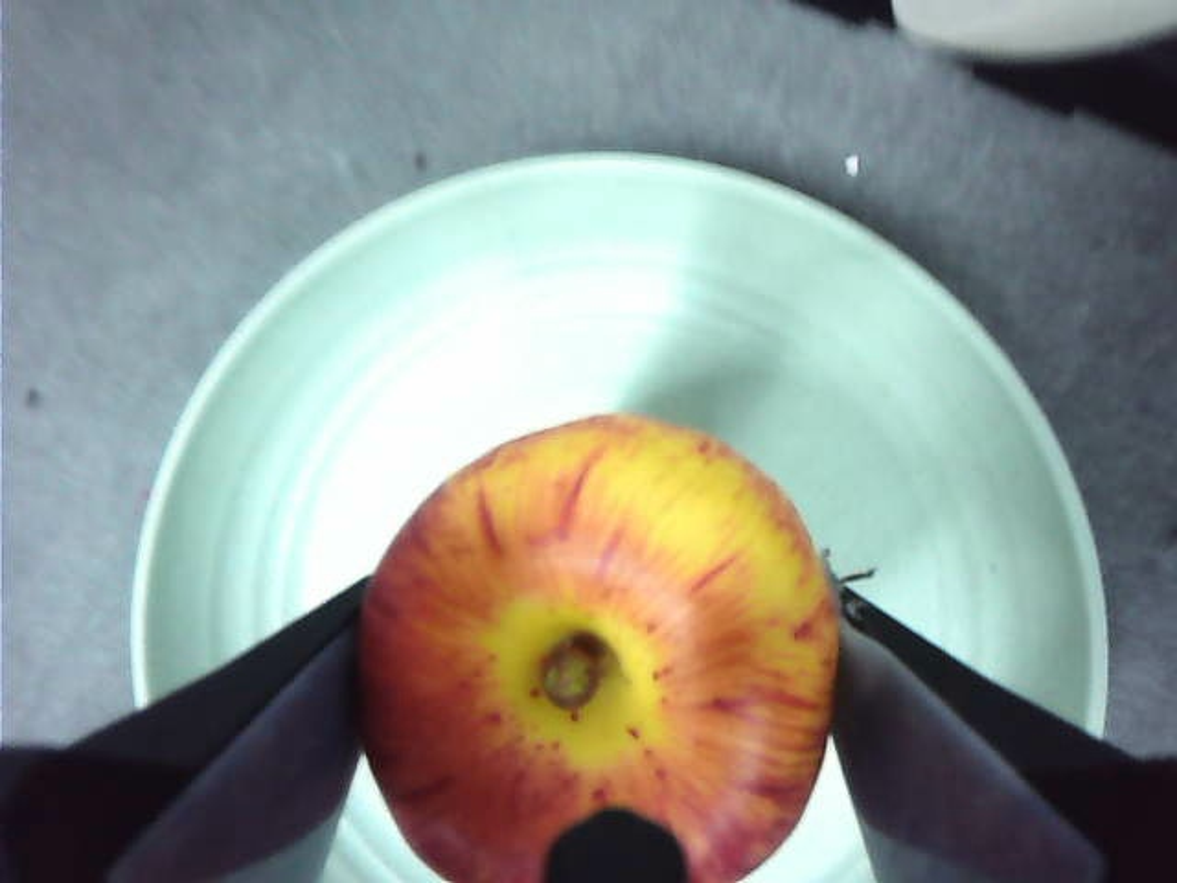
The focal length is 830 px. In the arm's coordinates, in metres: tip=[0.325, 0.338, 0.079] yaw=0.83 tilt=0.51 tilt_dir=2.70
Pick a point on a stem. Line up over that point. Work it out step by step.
Stem: pixel (572, 674)
Spot straight below the gripper: (602, 599)
Gap right in the image ~ 0.001 m
Gap up in the image ~ -0.007 m
Image right, in the arm's axes = (cos(yaw), sin(yaw)) = (cos(0.83), sin(0.83)) = (0.675, 0.738)
Image up, in the arm's axes = (-sin(yaw), cos(yaw)) = (-0.738, 0.675)
Move = gap right * image right + gap up * image up = 0.001 * (0.675, 0.738) + (-0.007) * (-0.738, 0.675) = (0.006, -0.004) m
Goal = tip + move = (0.325, 0.338) + (0.006, -0.004) = (0.331, 0.334) m
Length of the move = sqrt(0.006**2 + (-0.004)**2) = 0.007 m
Already lined up (within 0.02 m)? 0.007 < 0.02, so yes
